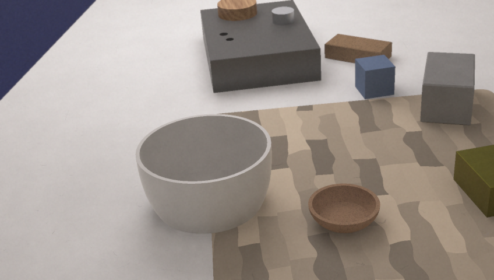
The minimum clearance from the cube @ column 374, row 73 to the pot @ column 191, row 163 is 17.5 cm.
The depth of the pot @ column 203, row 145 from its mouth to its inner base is 5.0 cm.
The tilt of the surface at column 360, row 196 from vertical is 28°.
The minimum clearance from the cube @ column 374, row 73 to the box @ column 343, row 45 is 3.7 cm.
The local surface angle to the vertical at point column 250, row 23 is 90°.
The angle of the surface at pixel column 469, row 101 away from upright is 0°.
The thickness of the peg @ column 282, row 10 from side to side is 2.6 cm.
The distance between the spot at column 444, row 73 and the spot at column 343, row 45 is 16.3 cm.
